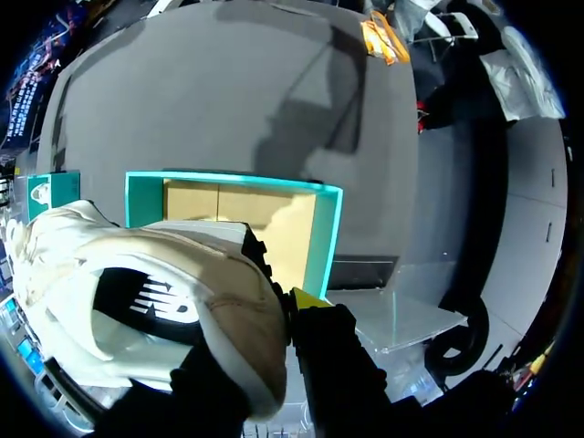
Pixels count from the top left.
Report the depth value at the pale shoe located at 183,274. Around 7.8 centimeters.
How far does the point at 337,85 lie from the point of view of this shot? About 37.7 centimeters from the camera.
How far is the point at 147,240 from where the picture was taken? Roughly 8.6 centimeters from the viewpoint.
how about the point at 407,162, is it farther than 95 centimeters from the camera No.
